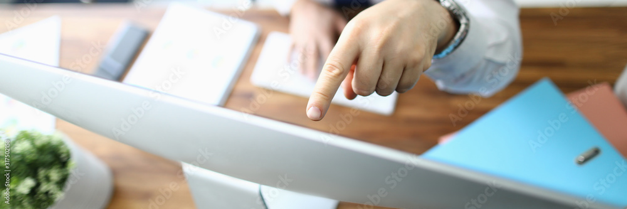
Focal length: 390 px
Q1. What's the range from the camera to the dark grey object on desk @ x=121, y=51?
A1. 74.9 cm

